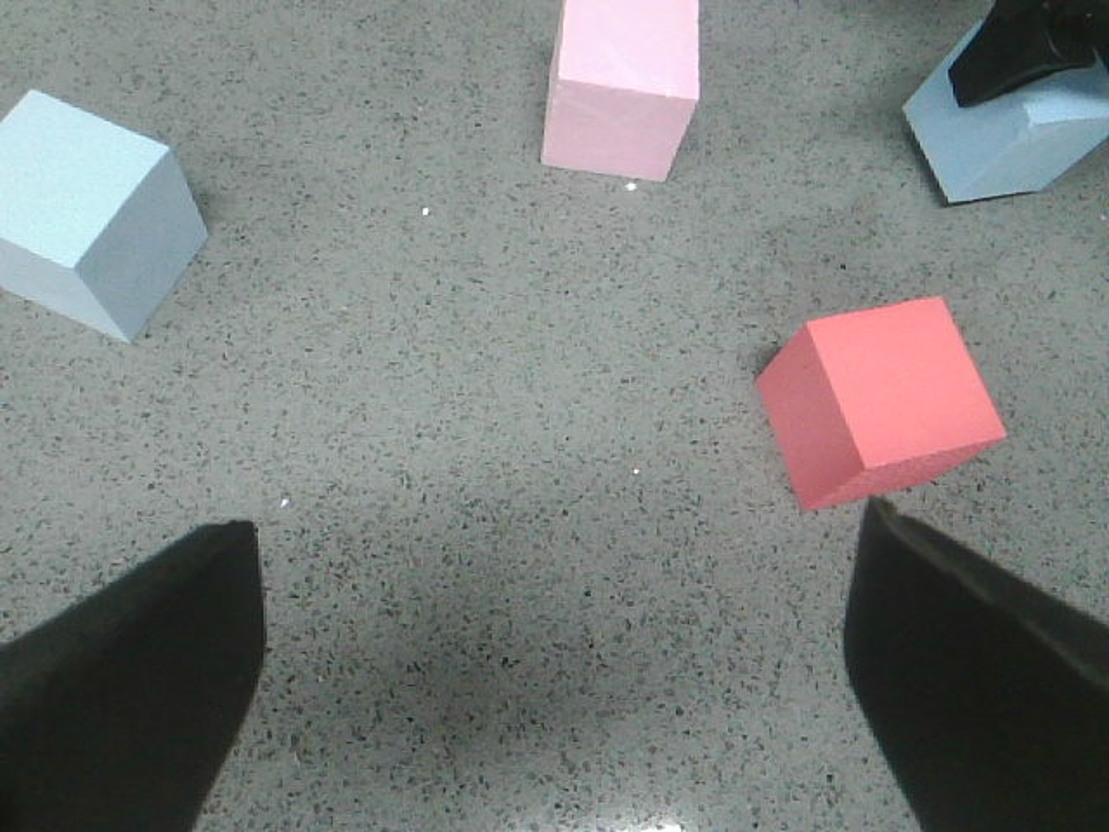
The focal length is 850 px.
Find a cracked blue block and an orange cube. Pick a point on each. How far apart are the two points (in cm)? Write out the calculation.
Cracked blue block: at (101, 226), depth: about 30.6 cm
Orange cube: at (875, 399), depth: about 32.0 cm
Gap across the image: about 28.9 cm
Depth gap = 32.0 - 30.6 = 1.4 cm
Straight-line distance = sqrt(gap across the image^2 + depth gap^2) = sqrt(28.9^2 + 1.4^2) = 28.9 cm
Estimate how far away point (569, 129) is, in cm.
39.2
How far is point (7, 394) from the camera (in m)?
0.339
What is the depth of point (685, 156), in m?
0.432
